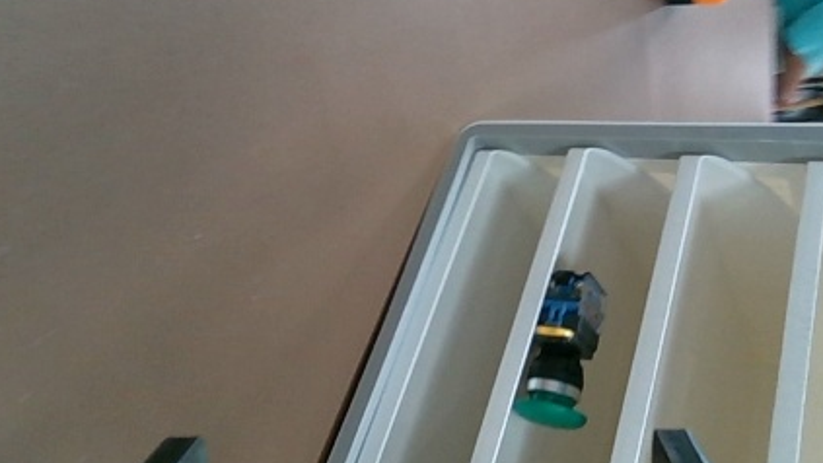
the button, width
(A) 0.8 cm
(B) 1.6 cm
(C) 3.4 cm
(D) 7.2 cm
(C)
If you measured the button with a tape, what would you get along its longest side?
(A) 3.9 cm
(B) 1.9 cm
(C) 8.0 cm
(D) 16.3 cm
(C)
